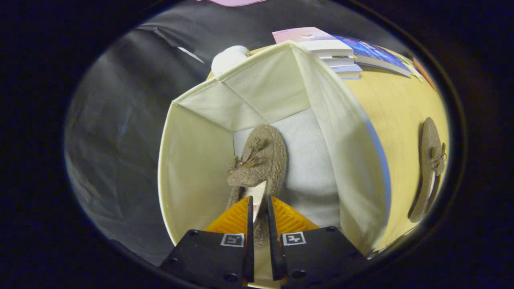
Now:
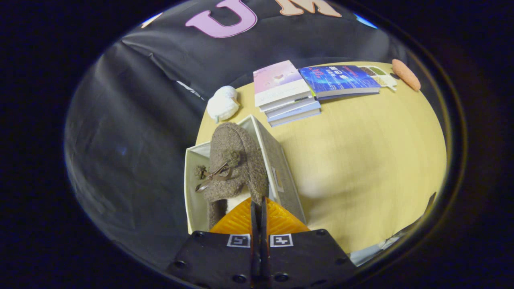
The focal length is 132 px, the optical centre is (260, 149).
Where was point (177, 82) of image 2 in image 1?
[179, 48]
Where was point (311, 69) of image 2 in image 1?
[342, 38]
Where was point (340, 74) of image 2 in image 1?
[374, 49]
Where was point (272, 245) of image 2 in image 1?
on the gripper
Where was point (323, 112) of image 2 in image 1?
[362, 79]
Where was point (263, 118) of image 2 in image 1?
hidden
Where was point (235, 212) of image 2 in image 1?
on the gripper
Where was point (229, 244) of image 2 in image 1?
on the gripper
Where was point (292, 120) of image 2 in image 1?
hidden
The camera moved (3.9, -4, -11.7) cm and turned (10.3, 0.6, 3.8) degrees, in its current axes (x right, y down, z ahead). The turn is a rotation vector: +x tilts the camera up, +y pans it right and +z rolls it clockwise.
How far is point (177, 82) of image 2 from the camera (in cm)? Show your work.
In image 1: (179, 48)
Lens distortion: too large to triangulate
Estimated depth ~ 56.7 cm
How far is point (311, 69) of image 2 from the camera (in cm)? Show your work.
In image 1: (342, 38)
Lens distortion: too large to triangulate
Estimated depth ~ 36.0 cm
